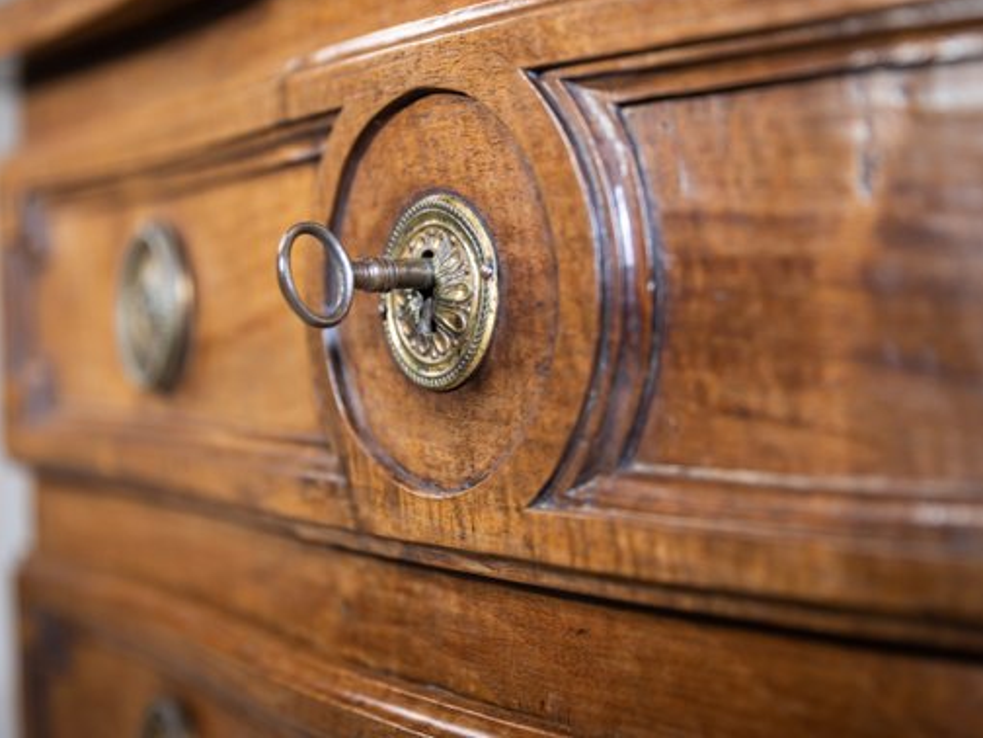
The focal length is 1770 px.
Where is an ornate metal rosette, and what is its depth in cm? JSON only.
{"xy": [453, 297], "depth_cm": 46.0}
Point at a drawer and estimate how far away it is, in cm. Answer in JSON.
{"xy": [217, 352], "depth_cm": 57.7}
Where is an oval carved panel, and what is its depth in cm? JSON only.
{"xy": [527, 293], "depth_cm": 44.6}
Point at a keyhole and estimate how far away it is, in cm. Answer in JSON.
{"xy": [428, 303], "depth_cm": 46.6}
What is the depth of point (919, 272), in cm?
38.4
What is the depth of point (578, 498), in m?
0.437
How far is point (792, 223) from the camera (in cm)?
40.0
